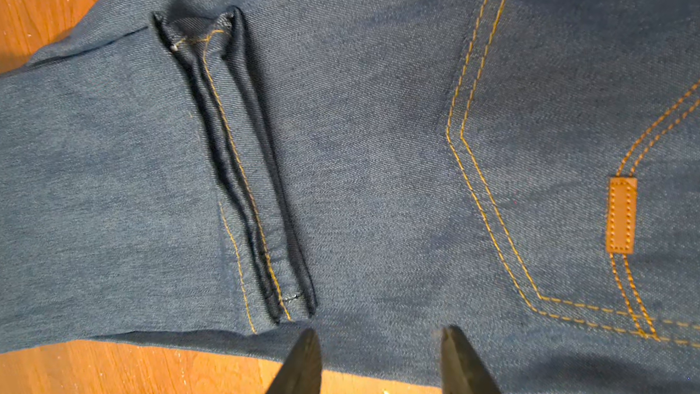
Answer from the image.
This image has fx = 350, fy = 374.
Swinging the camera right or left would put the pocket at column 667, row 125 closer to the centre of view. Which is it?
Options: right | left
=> right
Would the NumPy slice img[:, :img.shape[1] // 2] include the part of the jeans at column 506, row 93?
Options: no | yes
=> no
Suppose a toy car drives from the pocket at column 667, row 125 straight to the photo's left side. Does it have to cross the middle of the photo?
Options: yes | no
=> yes
